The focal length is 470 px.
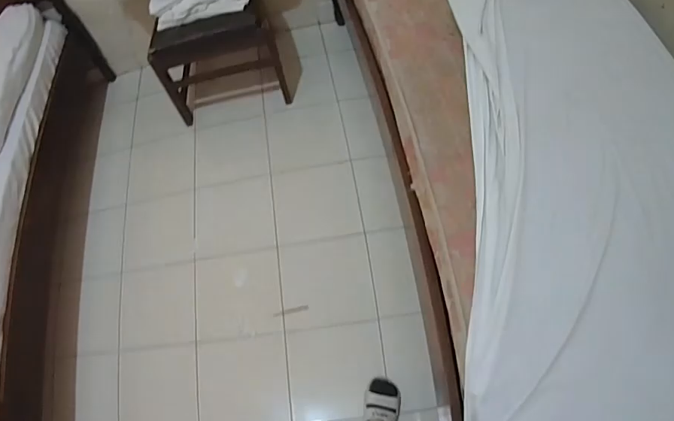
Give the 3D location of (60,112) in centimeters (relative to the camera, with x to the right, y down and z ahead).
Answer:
(-106.6, -42.9, 158.5)

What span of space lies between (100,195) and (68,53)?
67.8 centimetres

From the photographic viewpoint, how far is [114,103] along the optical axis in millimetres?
2070

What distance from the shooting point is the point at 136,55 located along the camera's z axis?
6.830 feet

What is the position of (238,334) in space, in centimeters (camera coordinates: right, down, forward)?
(-31.4, 39.7, 143.2)

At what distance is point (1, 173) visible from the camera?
1248 millimetres

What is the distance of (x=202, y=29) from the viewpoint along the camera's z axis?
1.480 meters

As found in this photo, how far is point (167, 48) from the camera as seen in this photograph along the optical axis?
1516 mm

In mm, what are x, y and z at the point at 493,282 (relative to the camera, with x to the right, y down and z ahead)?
(317, 134, 888)

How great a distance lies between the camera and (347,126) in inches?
71.06

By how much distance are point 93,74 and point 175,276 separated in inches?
43.81

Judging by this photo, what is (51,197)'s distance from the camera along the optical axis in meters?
1.463

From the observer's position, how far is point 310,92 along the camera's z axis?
1.925 m

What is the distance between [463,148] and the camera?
106.7 centimetres
